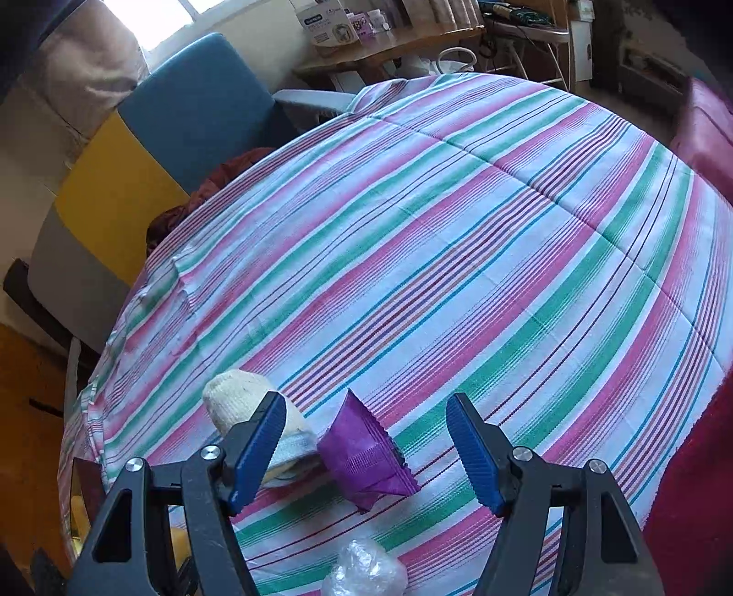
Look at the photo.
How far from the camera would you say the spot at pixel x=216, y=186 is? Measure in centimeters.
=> Looks like 47.0 centimeters.
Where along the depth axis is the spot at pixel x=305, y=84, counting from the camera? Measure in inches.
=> Around 31.5 inches.
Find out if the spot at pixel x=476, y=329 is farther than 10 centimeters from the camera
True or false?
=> true
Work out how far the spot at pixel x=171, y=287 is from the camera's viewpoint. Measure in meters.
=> The camera is 0.308 meters from the spot at pixel x=171, y=287.
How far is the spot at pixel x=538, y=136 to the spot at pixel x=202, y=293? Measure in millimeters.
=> They're about 409 millimeters apart.
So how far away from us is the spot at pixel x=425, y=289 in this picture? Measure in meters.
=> I'd say 0.186 meters.
